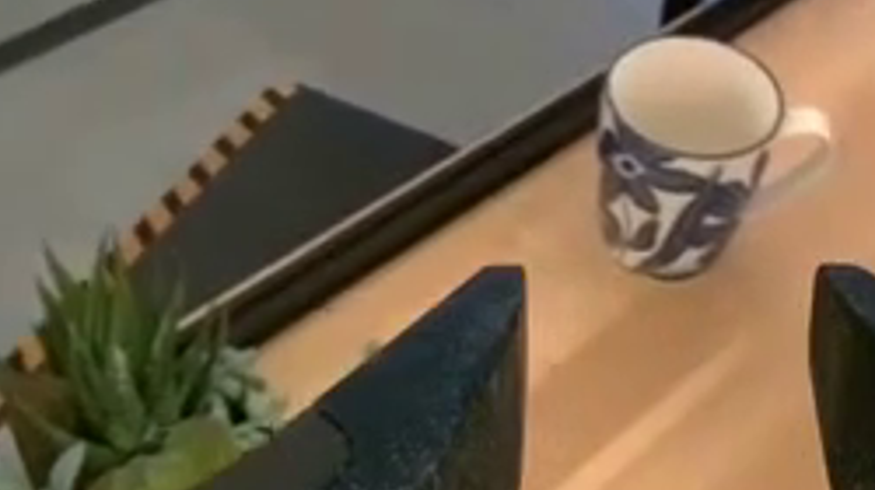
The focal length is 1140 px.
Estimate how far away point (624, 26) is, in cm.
210.8
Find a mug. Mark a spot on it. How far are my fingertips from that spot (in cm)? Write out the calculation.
Where the fingertips would meet: at (665, 307), depth ≈ 11.0 cm
Mug: at (694, 117), depth ≈ 54.7 cm
Forward = object depth − fingertip depth = 54.7 − 11.0 = 43.7 cm
Right of the fingertips ≈ 5.5 cm
Down from the fingertips ≈ -1.5 cm
Distance = √(forward² + right² + down²) = √(43.7² + 5.5² + (-1.5)²) = 44.1 cm
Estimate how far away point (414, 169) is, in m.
1.747
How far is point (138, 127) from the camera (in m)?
1.817
